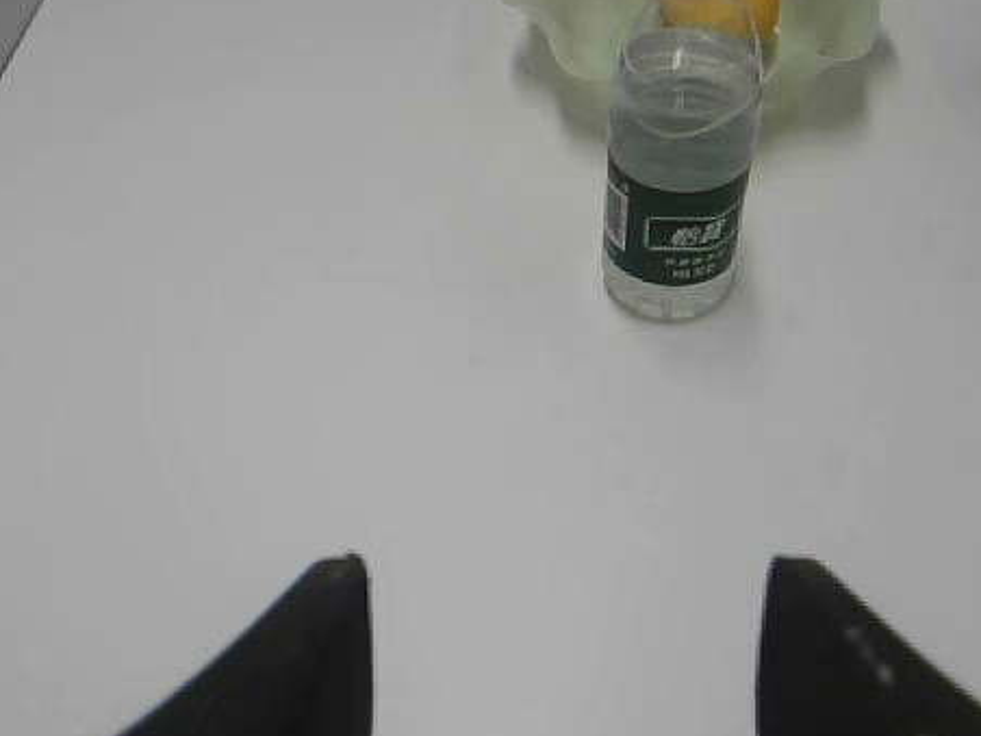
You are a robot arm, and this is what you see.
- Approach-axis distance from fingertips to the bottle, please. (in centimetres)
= 29.5
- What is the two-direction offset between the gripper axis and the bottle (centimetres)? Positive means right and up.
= +4.9, +2.0
